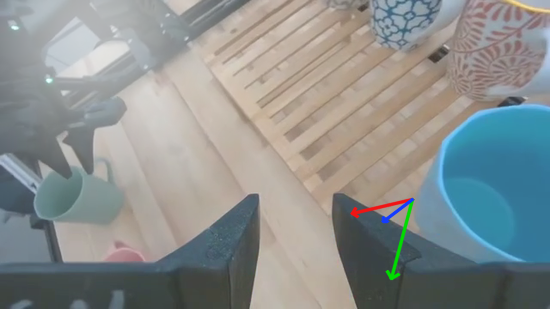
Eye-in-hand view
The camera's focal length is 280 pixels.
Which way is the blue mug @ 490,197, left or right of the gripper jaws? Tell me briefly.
Right!
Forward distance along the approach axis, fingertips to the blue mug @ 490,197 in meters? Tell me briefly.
About 0.095 m along the axis.
